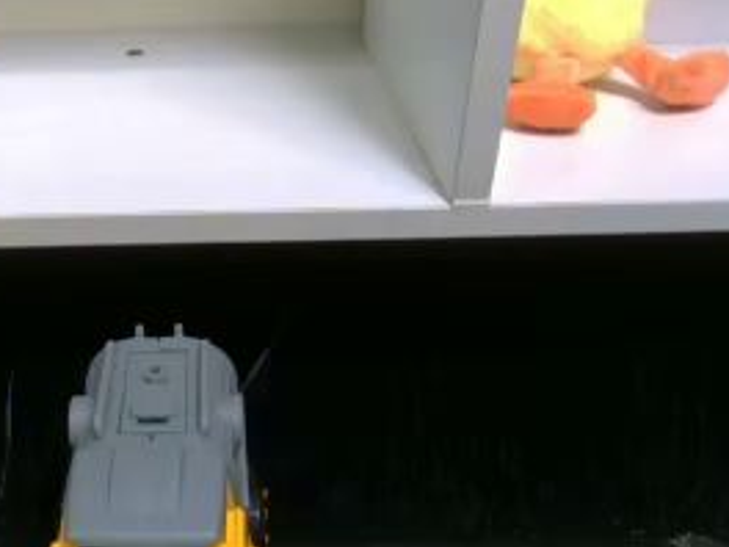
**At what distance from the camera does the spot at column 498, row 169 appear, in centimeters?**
around 33.0 cm

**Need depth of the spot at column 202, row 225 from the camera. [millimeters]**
around 291 mm

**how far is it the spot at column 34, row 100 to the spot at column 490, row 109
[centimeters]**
around 18.9 cm

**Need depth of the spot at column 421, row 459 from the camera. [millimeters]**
around 339 mm

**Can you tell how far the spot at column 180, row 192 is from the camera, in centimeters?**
around 30.0 cm

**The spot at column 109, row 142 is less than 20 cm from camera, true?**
no

